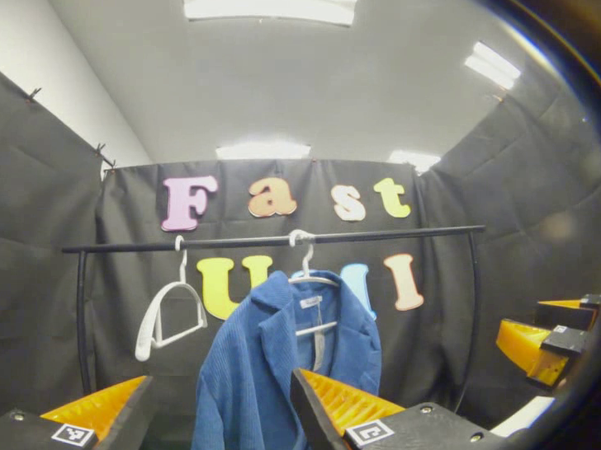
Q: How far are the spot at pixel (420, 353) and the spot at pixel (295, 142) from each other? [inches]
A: 106.9 inches
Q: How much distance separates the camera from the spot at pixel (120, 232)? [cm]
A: 99.8 centimetres
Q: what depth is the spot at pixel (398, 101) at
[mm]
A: 2233 millimetres
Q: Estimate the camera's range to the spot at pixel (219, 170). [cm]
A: 131.8 centimetres
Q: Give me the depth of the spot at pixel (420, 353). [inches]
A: 38.9 inches
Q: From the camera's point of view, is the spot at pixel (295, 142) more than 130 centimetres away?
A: yes
